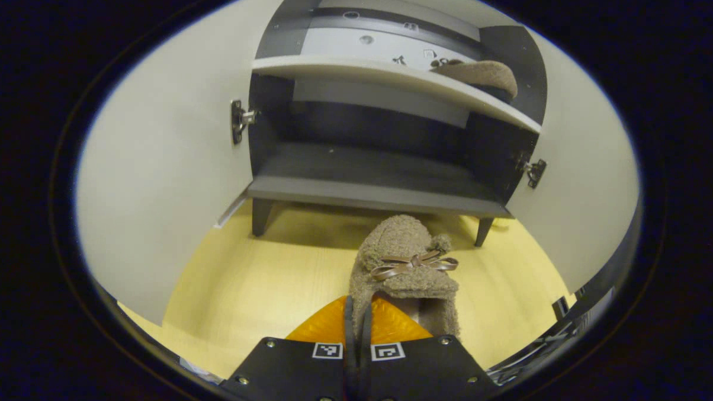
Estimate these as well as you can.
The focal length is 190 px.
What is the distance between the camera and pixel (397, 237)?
Estimated at 16.8 centimeters.
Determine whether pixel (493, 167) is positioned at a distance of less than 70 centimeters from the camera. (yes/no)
yes
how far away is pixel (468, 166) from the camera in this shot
Looks like 43.3 centimeters.
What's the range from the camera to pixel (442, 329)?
10.1 centimeters.
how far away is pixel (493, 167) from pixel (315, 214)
It comes to 40.6 centimeters.
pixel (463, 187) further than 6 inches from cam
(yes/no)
yes
